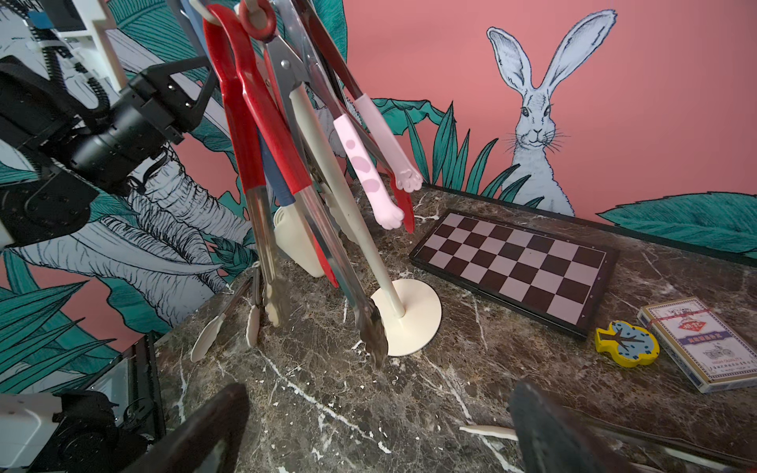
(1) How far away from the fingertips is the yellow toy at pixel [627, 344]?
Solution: About 374 mm.
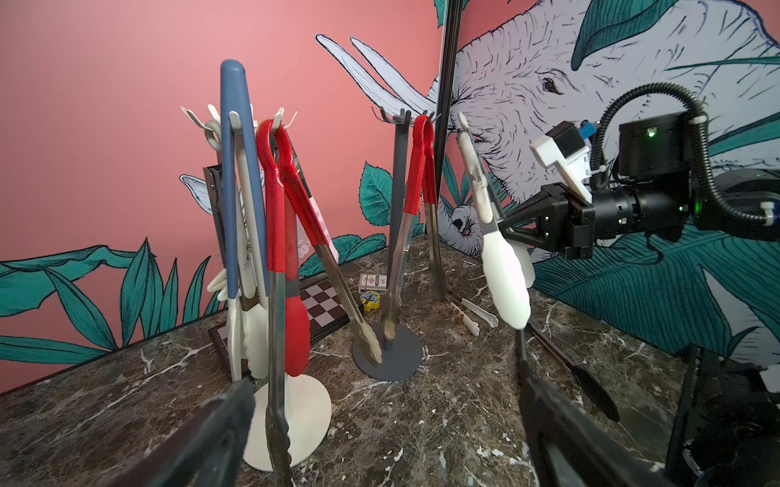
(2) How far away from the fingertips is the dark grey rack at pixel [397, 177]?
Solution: About 329 mm.
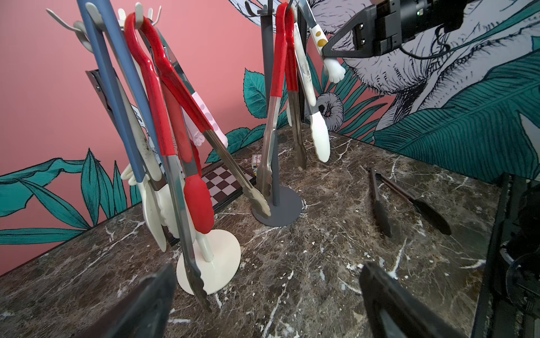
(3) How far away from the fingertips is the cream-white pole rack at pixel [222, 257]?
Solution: About 365 mm.
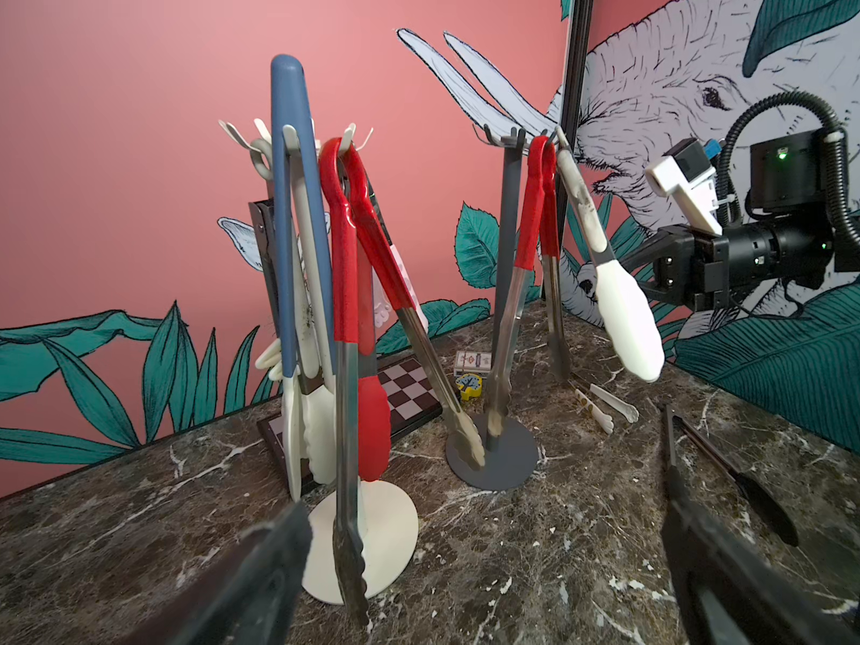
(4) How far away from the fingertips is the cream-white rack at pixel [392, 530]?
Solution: About 408 mm.
